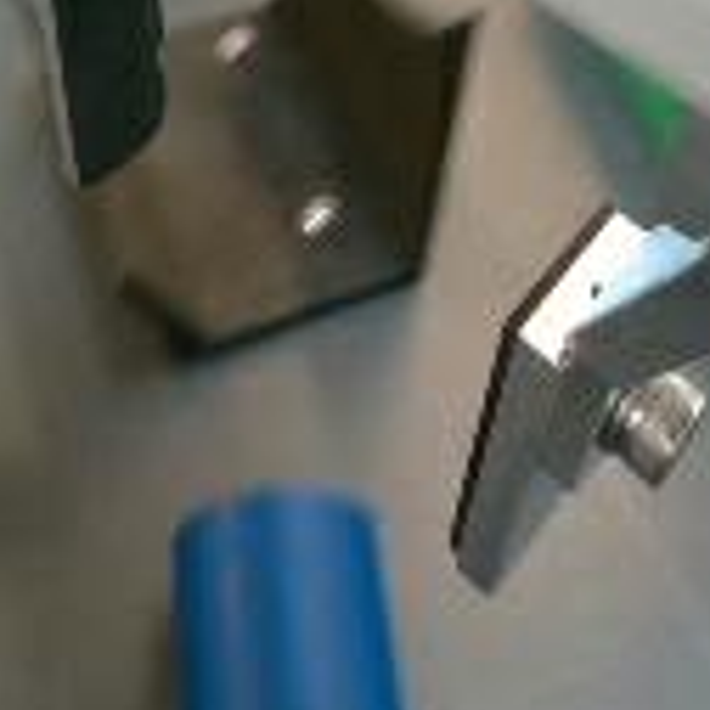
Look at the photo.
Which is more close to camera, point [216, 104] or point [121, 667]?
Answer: point [121, 667]
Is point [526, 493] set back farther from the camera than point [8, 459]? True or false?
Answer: false
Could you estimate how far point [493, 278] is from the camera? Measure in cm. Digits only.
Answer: 30.9
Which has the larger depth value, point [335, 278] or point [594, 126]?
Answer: point [594, 126]
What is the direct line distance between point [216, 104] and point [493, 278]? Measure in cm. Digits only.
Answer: 11.0
